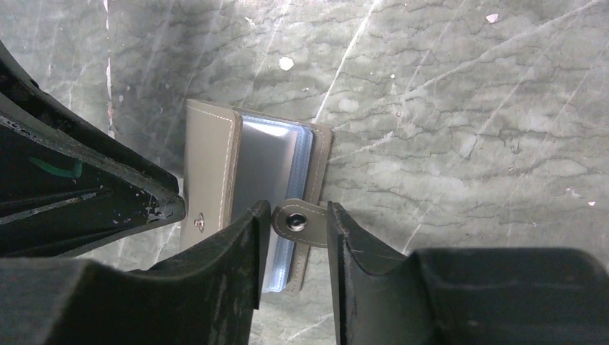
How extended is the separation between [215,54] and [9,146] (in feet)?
0.331

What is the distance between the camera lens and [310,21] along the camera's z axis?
157 millimetres

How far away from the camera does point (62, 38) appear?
0.198 m

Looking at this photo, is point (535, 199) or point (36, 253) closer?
point (36, 253)

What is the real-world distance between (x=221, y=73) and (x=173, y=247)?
12.0 cm

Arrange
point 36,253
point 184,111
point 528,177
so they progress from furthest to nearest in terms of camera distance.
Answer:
point 184,111, point 528,177, point 36,253

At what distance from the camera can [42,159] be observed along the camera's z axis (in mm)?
117

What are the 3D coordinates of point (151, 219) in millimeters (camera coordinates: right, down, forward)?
(-76, 23, 149)

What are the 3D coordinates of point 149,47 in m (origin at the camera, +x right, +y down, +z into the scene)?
(-0.095, -0.073, 0.184)

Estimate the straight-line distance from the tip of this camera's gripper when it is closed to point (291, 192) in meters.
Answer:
0.015

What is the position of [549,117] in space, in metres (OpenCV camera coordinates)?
(0.108, -0.024, 0.139)

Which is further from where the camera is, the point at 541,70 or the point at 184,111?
the point at 184,111

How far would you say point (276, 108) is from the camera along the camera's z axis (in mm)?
171

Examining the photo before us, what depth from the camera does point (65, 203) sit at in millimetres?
124

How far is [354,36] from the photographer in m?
0.153

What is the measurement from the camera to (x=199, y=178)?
6.40 inches

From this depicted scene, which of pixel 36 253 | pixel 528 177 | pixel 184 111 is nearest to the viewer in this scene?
pixel 36 253

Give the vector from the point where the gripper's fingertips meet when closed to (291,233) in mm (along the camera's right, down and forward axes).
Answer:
(-3, 11, 0)

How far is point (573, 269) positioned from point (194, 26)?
0.630ft

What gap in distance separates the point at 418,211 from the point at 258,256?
0.086 meters

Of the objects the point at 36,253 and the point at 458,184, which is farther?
the point at 458,184

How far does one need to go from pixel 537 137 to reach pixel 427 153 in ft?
0.158

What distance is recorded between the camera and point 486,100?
0.144 m

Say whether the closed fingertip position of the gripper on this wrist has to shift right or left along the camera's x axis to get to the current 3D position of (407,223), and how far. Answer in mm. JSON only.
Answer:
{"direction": "right", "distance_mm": 57}

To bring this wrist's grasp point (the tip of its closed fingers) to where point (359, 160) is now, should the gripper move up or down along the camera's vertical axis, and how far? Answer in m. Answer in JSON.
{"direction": "up", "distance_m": 0.024}

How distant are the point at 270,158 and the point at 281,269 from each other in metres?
0.064

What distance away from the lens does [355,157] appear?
0.165m
